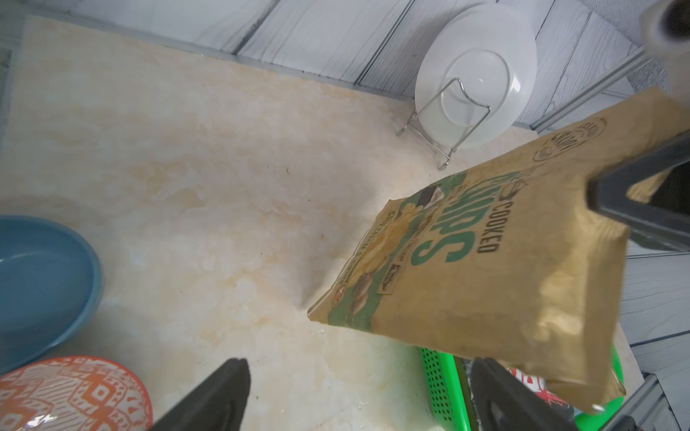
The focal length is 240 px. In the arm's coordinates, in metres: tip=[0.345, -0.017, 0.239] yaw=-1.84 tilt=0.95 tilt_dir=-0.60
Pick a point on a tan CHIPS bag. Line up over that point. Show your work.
Tan CHIPS bag: pixel (485, 265)
Going straight down, the gripper lands at: (275, 348)
Offset right in the image ≈ 0.068 m
Offset up in the image ≈ 0.042 m
Image right, in the arm's axes = (cos(yaw), sin(yaw)) = (cos(-1.84), sin(-1.84)) = (-0.266, -0.964)
Image up, in the arm's axes = (-sin(yaw), cos(yaw)) = (0.964, -0.266)
Move = offset right × image right + offset up × image up = 0.068 × (-0.266, -0.964) + 0.042 × (0.964, -0.266) = (0.022, -0.077) m
Target = tip + move = (0.345, -0.017) + (0.022, -0.077) = (0.367, -0.094) m
Length of the move = √(0.022² + (-0.077)²) = 0.080 m
Lined up already (within 0.02 m)? 0.080 ≥ 0.02, so no
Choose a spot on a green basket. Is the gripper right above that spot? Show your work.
Green basket: pixel (442, 367)
Going straight down, the gripper lands at: (275, 348)
Offset right in the image ≈ 0.170 m
Offset up in the image ≈ -0.018 m
Image right, in the arm's axes = (cos(yaw), sin(yaw)) = (cos(-1.84), sin(-1.84)) = (-0.266, -0.964)
Image up, in the arm's axes = (-sin(yaw), cos(yaw)) = (0.964, -0.266)
Move = offset right × image right + offset up × image up = 0.170 × (-0.266, -0.964) + (-0.018) × (0.964, -0.266) = (-0.063, -0.159) m
Target = tip + move = (0.345, -0.017) + (-0.063, -0.159) = (0.282, -0.176) m
Length of the move = √((-0.063)² + (-0.159)²) = 0.171 m
Lined up (within 0.02 m)? 0.171 ≥ 0.02, so no
